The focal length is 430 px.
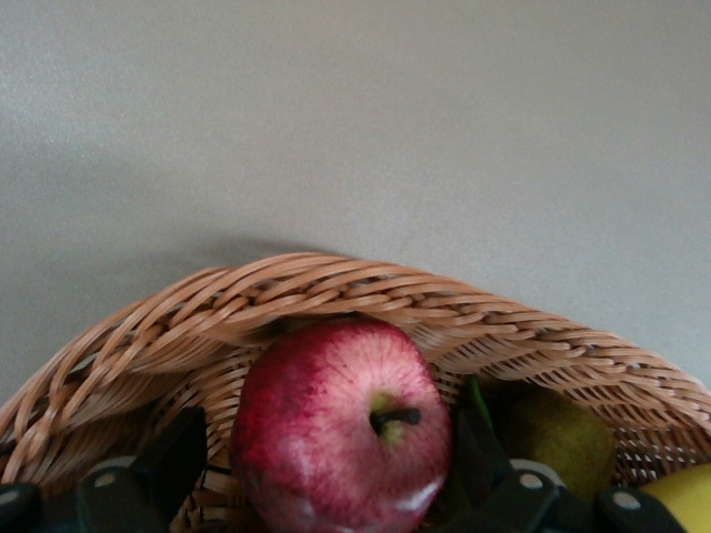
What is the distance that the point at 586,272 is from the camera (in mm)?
235

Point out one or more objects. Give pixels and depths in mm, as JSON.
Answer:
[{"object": "apple", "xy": [339, 440], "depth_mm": 123}]

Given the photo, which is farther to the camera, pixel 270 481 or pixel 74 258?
pixel 74 258

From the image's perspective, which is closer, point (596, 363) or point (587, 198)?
point (596, 363)

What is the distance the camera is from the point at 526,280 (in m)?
0.23

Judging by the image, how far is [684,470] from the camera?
0.604ft

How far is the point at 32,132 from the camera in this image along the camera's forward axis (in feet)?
0.55

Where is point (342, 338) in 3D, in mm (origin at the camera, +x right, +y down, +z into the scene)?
(-5, 21, 136)

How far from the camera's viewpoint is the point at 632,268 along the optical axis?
0.24 meters

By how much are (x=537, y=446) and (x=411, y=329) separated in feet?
0.27

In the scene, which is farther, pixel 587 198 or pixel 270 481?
pixel 587 198

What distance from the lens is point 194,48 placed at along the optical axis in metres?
0.18

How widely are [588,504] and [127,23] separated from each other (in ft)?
0.74

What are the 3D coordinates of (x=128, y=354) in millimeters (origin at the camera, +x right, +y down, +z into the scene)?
(-67, 24, 124)

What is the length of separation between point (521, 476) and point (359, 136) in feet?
0.50

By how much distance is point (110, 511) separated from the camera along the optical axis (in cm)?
9.1

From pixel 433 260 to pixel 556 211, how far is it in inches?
2.88

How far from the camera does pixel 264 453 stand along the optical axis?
0.12m
